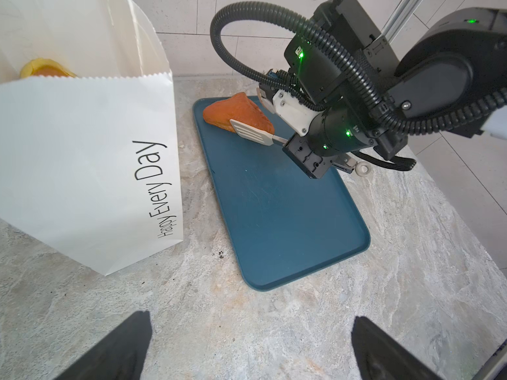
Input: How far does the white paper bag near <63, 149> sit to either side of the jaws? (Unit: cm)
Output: Close to 10.0 cm to the left.
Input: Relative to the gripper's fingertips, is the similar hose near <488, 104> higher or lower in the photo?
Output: The similar hose near <488, 104> is higher in the photo.
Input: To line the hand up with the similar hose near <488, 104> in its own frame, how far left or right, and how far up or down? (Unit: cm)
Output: It's 14.5 cm to the right and 7.4 cm up in the gripper's frame.
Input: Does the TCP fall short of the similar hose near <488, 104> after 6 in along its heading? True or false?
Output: False.
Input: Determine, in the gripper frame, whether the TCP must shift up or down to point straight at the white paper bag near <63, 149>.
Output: Move up.
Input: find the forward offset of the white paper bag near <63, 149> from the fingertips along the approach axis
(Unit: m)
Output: Roughly 0.057 m ahead of the tips.
